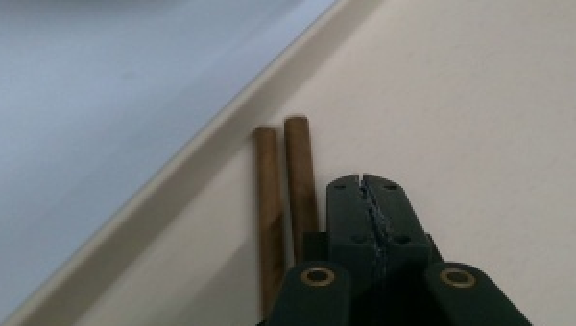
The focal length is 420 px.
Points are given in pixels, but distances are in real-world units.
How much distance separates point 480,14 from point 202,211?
0.126 meters

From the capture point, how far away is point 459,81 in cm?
14.1

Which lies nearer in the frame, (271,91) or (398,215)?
(398,215)

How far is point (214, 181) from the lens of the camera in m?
0.119

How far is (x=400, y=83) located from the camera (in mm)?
139

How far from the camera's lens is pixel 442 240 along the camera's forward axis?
117 mm

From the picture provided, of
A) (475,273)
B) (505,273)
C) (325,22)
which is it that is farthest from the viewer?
(325,22)

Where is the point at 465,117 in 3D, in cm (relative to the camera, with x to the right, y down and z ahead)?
(5.9, -1.5, 13.5)

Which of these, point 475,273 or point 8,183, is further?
point 8,183

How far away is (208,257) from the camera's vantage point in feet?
0.364

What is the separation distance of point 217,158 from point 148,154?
0.071ft

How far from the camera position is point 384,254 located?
7.2 cm

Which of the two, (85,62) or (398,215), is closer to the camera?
(398,215)

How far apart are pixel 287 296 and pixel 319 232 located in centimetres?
2.6

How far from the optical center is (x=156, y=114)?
131mm

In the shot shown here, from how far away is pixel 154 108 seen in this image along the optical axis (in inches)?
5.20

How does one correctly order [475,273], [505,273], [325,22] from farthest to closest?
[325,22] > [505,273] > [475,273]

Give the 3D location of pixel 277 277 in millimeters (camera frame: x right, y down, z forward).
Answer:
(-3, 30, 108)

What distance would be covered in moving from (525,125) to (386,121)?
49 mm

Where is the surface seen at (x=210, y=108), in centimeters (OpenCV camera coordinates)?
(-2.4, -1.7, 13.2)

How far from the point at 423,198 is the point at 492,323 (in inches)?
2.76

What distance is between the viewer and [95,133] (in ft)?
0.418

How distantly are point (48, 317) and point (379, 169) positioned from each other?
0.093 meters
